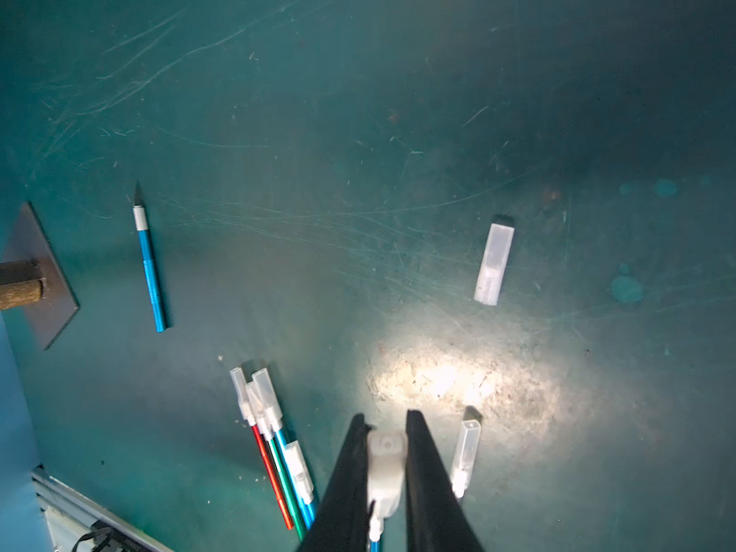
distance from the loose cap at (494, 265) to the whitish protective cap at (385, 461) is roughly 11.6 cm
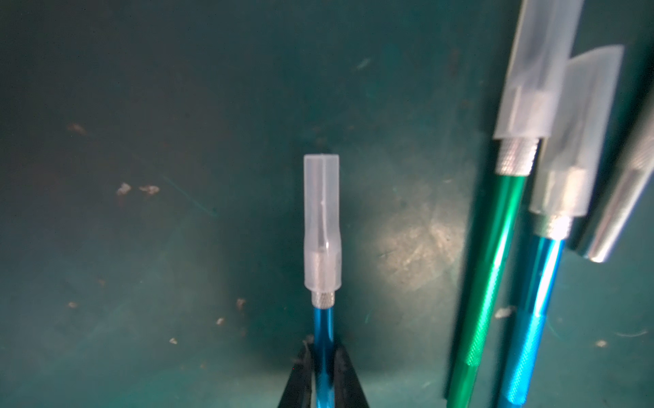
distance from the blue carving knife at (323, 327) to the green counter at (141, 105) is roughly 9.1 cm
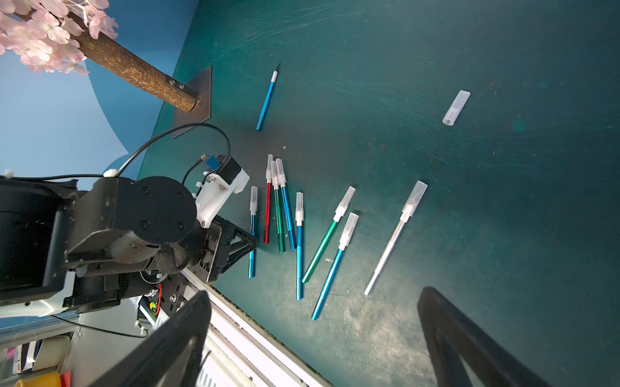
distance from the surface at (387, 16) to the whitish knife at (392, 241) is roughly 31.5 cm
